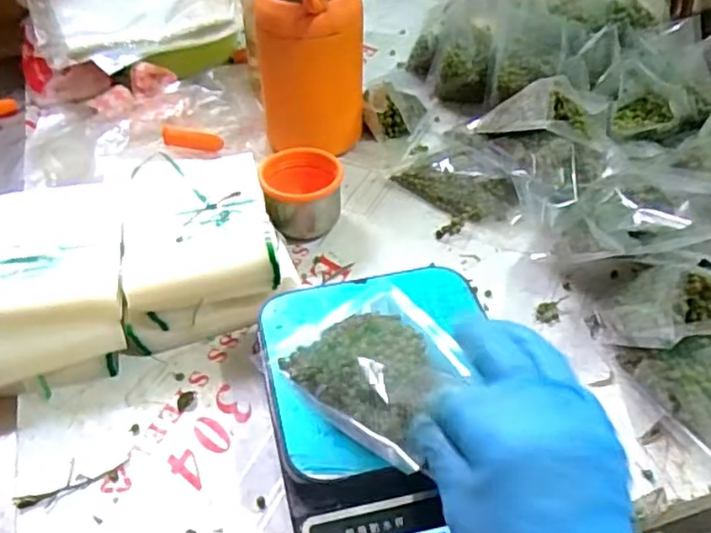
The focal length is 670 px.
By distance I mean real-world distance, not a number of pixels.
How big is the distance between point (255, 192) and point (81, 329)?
170 millimetres

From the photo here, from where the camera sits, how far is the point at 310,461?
14.34 inches

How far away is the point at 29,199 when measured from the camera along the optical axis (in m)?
0.515

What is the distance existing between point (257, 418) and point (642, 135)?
41.9 centimetres

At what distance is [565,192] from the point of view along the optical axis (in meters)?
0.555

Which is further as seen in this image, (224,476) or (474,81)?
(474,81)

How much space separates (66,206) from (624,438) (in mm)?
439

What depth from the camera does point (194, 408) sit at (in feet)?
1.478

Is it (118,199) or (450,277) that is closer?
(450,277)

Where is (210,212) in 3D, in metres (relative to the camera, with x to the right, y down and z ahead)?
(-0.114, -0.043, 0.521)

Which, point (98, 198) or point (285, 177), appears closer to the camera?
point (98, 198)

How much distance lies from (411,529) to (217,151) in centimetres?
42.8

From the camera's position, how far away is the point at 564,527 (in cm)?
27.2

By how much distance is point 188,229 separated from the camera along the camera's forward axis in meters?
0.501

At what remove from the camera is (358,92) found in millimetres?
662

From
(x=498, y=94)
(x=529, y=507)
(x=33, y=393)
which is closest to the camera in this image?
(x=529, y=507)

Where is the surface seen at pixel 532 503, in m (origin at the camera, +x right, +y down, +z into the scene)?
(0.072, 0.097, 0.277)

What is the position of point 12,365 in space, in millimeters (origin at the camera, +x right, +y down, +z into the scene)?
(-233, 67, 441)

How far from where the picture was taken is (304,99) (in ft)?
2.138

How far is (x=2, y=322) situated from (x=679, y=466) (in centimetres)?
44.9

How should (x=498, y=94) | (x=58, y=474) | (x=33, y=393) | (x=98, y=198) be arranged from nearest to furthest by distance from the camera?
1. (x=58, y=474)
2. (x=33, y=393)
3. (x=98, y=198)
4. (x=498, y=94)

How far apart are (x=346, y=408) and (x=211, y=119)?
42.6 centimetres

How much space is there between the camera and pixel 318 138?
0.671 meters
